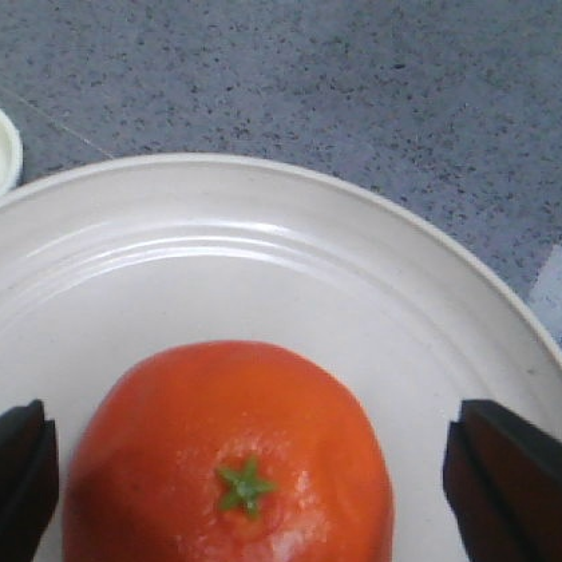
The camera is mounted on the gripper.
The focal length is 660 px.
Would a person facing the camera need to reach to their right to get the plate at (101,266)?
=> Yes
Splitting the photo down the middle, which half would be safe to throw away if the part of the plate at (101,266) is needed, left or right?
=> Right
